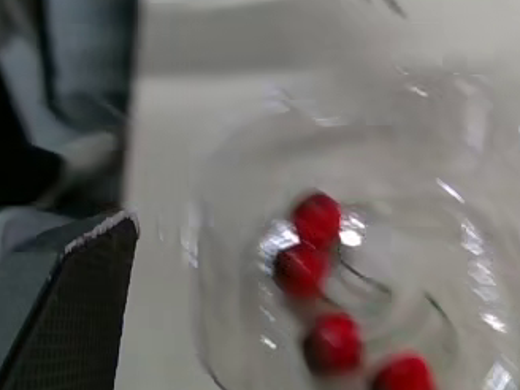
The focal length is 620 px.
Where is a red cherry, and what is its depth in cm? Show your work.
Location: (333, 349)
Edge pixels: (326, 314), (338, 373)
Span in pixels = sqrt((338 - 326)^2 + (373 - 314)^2) = 60 px
Actual span ≈ 2.9 cm
Distance from the camera = focal length * actual span / span in pixels = 620 * 2.9 / 60 = 30.0 cm
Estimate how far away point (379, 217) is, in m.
0.349
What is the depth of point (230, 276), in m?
0.342
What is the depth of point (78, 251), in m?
0.077
